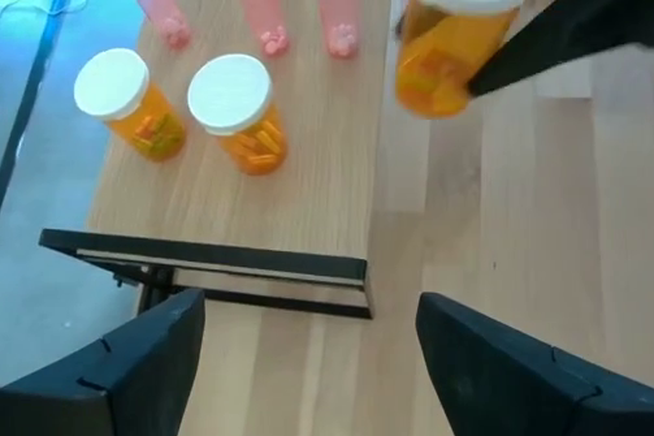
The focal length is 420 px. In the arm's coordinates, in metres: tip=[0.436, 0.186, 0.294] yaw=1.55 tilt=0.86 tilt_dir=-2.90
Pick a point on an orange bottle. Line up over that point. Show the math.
Orange bottle: at (454, 31)
Where the gripper would land: (384, 407)
Error right in the picture ≈ 0.058 m
Error up in the picture ≈ 0.114 m
Picture right, in the arm's axes = (cos(yaw), sin(yaw)) = (cos(1.55), sin(1.55)) = (0.021, 1.000)
Picture up, in the arm's axes = (-sin(yaw), cos(yaw)) = (-1.000, 0.021)
Move = error right × picture right + error up × picture up = 0.058 × (0.021, 1.000) + 0.114 × (-1.000, 0.021) = (-0.113, 0.060) m
Target = tip + move = (0.436, 0.186) + (-0.113, 0.060) = (0.323, 0.246) m
Distance to move = √((-0.113)² + 0.060²) = 0.128 m
Lined up before moving (within 0.02 m)? 0.128 ≥ 0.02, so no
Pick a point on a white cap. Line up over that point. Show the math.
White cap: at (232, 89)
Where the gripper would land: (384, 407)
Error right in the picture ≈ -0.049 m
Error up in the picture ≈ 0.144 m
Picture right, in the arm's axes = (cos(yaw), sin(yaw)) = (cos(1.55), sin(1.55)) = (0.021, 1.000)
Picture up, in the arm's axes = (-sin(yaw), cos(yaw)) = (-1.000, 0.021)
Move = error right × picture right + error up × picture up = -0.049 × (0.021, 1.000) + 0.144 × (-1.000, 0.021) = (-0.145, -0.046) m
Target = tip + move = (0.436, 0.186) + (-0.145, -0.046) = (0.291, 0.140) m
Distance to move = √((-0.145)² + (-0.046)²) = 0.152 m
Lined up before moving (within 0.02 m)? 0.152 ≥ 0.02, so no
